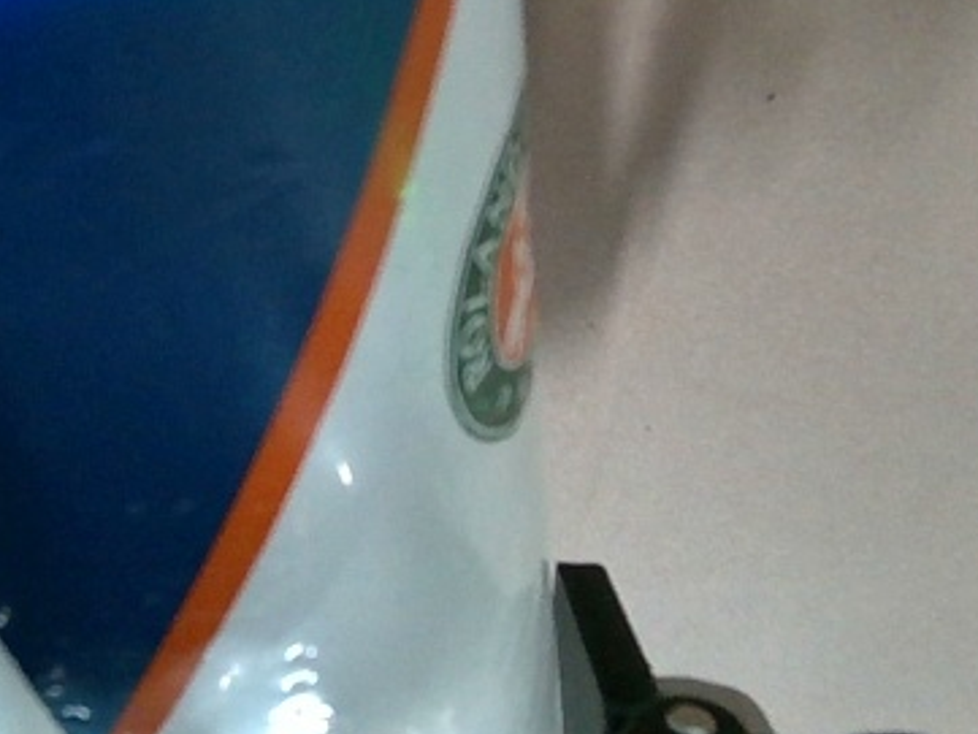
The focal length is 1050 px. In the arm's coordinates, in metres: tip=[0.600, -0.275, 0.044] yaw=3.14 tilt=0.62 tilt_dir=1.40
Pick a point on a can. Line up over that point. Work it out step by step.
Can: pixel (182, 204)
Where the gripper would land: (352, 383)
Error right in the picture ≈ 0.003 m
Error up in the picture ≈ 0.108 m
Picture right, in the arm's axes = (cos(yaw), sin(yaw)) = (cos(3.14), sin(3.14)) = (-1.000, 0.002)
Picture up, in the arm's axes = (-sin(yaw), cos(yaw)) = (-0.002, -1.000)
Move = error right * picture right + error up * picture up = 0.003 * (-1.000, 0.002) + 0.108 * (-0.002, -1.000) = (-0.003, -0.108) m
Goal = tip + move = (0.600, -0.275) + (-0.003, -0.108) = (0.597, -0.383) m
Length of the move = sqrt((-0.003)^2 + (-0.108)^2) = 0.108 m
Lined up already (within 0.02 m)? 0.108 >= 0.02, so no
